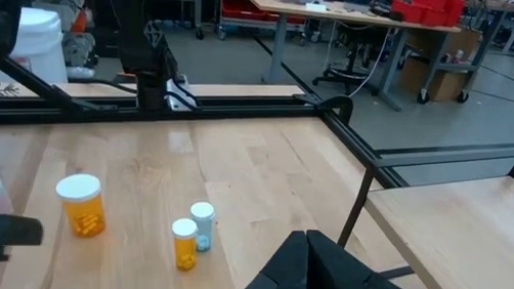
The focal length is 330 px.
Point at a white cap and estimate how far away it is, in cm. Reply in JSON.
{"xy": [78, 188], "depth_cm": 37.2}
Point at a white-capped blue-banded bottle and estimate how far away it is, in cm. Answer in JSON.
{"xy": [203, 213], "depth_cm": 37.5}
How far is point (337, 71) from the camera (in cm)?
338.0
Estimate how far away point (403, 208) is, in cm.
29.2
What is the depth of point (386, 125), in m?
2.827
